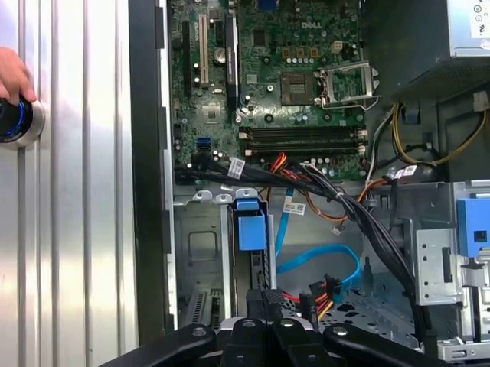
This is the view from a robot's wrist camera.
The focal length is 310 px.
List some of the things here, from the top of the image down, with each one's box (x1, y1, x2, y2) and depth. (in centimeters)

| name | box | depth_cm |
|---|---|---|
| green motherboard | [171, 0, 366, 180] | 38.2 |
| metal power supply | [361, 0, 490, 102] | 26.6 |
| black cable bundle | [177, 155, 432, 342] | 28.0 |

